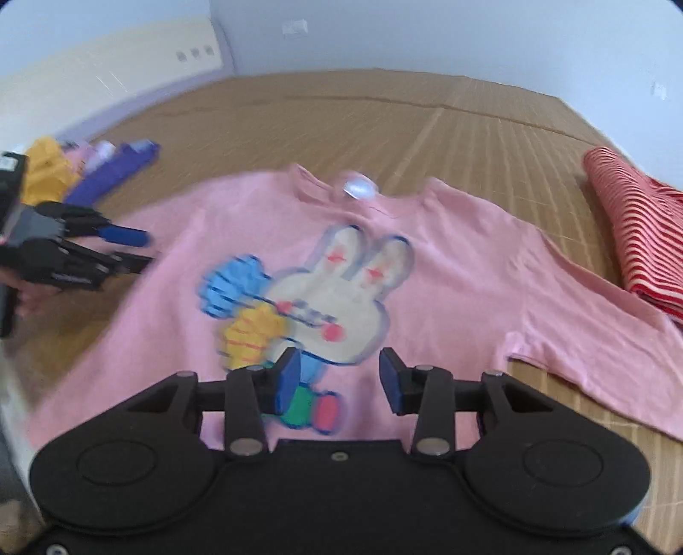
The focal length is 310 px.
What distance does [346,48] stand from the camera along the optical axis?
4.470ft

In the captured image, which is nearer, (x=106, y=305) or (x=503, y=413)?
(x=503, y=413)

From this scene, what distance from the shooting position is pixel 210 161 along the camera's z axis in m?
0.43

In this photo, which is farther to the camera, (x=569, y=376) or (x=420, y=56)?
(x=420, y=56)

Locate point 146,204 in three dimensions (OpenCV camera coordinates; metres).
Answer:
(-0.253, -0.099, 0.353)

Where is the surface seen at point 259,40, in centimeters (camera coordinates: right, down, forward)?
(-47.9, -142.3, 145.2)

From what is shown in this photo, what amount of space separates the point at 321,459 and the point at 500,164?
39.5cm

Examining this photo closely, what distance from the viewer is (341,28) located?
129.5cm

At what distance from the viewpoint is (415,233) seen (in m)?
0.24

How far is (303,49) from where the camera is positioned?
143.4cm

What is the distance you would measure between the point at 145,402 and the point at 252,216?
0.24 metres

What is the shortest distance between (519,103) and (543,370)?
803mm

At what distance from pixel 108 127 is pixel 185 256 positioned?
143.8 cm

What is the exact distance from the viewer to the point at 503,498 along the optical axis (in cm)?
3.8

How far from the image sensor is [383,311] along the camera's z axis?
19.2 centimetres

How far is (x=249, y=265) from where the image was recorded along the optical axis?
235 millimetres

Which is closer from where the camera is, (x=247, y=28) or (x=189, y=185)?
(x=189, y=185)
